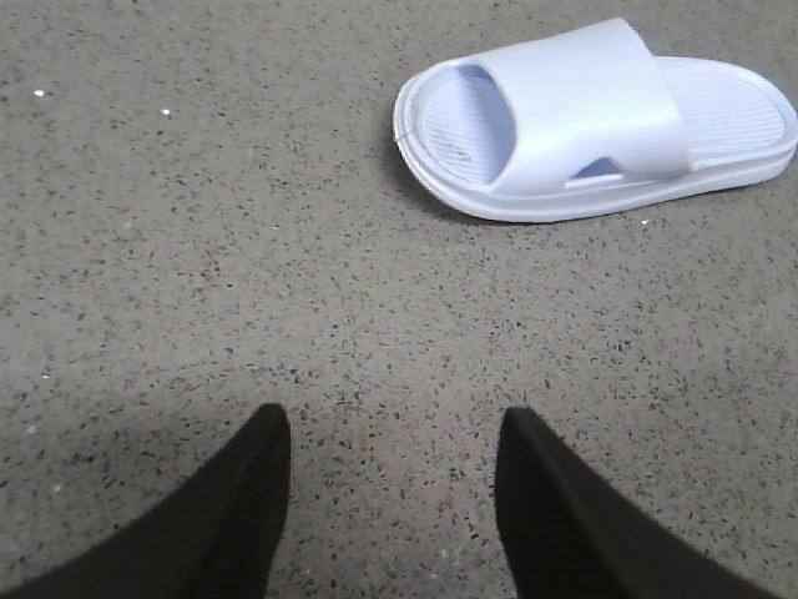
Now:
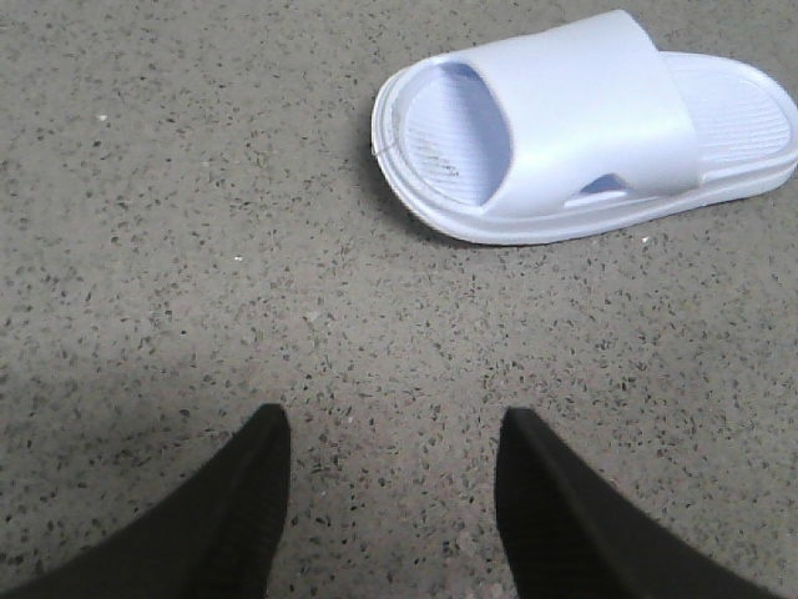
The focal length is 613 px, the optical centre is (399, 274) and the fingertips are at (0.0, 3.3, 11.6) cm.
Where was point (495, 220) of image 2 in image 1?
[502, 197]
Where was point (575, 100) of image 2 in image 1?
[574, 93]
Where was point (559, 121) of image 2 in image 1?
[559, 111]
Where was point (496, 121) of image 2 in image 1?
[506, 115]
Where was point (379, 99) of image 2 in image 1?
[401, 95]
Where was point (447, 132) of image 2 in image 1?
[461, 124]
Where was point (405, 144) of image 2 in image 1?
[423, 132]
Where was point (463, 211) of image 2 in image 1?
[472, 188]
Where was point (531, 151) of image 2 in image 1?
[534, 136]
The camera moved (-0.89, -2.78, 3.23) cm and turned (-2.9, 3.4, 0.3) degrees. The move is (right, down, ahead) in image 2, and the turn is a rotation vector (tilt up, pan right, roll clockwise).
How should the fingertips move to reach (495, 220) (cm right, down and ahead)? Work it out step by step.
In image 1: (502, 197)
Lens distortion: small
Without the rotation = (502, 197) rotated by (2.9, -3.4, -0.3) degrees = (465, 166)
Parallax in y = 166 - 220 = -54 px
Pixels from centre = 166 - 274 = -108 px
Depth = (focal length * move down - pixels from centre * move ahead) / parallax = (613 * (-2.78) - (-108) * 3.23) / (-54) = (-1704.14 - (-348.84)) / (-54) = -1355.3 / (-54) = 25.1 cm
Right of the camera = (x - centre x) * depth / focal length = (495 - 399) * 25.1 / 613 = 3.9 cm
Down from the camera = (y - centre y) * depth / focal length = (220 - 274) * 25.1 / 613 = -2.2 cm
From the fingertips = (right, down, depth) - fingertips = (3.9, -2.2, 25.1) - (0.0, 3.3, 11.6) = (3.9, -5.5, 13.5) cm
Would the fingertips close on that exact spot? no
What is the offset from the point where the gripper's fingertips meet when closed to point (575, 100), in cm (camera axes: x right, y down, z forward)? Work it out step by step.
In image 1: (574, 93)
Lens distortion: small
Without the rotation = (574, 93) rotated by (2.9, -3.4, -0.3) degrees = (537, 61)
Parallax in y = 61 - 100 = -39 px
Pixels from centre = 61 - 274 = -213 px
Depth = (focal length * move down - pixels from centre * move ahead) / parallax = (613 * (-2.78) - (-213) * 3.23) / (-39) = (-1704.14 - (-687.99)) / (-39) = -1016.15 / (-39) = 26.1 cm
Right of the camera = (x - centre x) * depth / focal length = (575 - 399) * 26.1 / 613 = 7.5 cm
Down from the camera = (y - centre y) * depth / focal length = (100 - 274) * 26.1 / 613 = -7.4 cm
From the fingertips = (right, down, depth) - fingertips = (7.5, -7.4, 26.1) - (0.0, 3.3, 11.6) = (7.5, -10.7, 14.5) cm
Would the fingertips close on that exact spot? no
